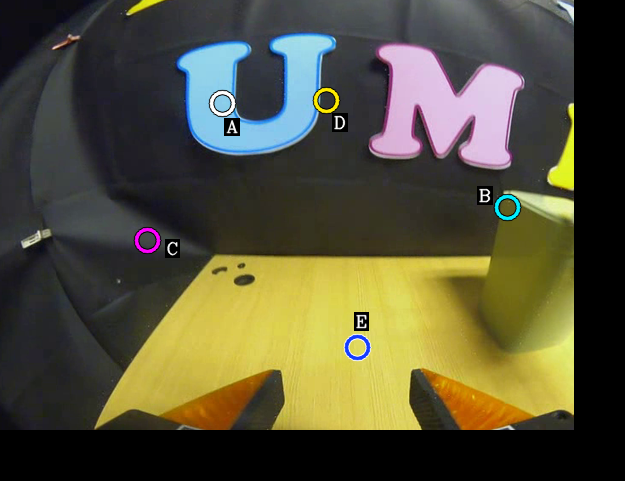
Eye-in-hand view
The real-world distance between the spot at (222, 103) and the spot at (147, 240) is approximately 0.464 m.
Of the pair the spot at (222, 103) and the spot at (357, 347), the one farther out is the spot at (222, 103).
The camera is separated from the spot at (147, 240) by 0.718 m.
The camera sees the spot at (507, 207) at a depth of 0.353 m.
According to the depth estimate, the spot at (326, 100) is 0.525 m from the camera.
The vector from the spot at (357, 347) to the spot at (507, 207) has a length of 0.388 m.
